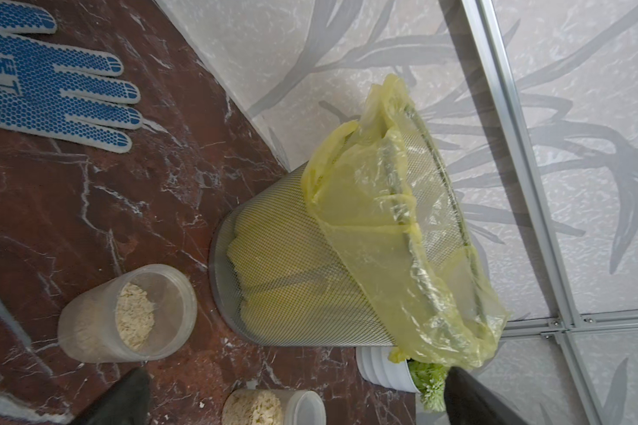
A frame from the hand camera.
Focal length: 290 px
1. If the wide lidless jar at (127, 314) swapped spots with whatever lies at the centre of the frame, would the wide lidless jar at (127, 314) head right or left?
Right
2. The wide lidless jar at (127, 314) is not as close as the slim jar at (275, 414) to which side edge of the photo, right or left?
Right
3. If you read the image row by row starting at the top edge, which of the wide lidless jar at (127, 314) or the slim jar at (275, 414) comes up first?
The wide lidless jar
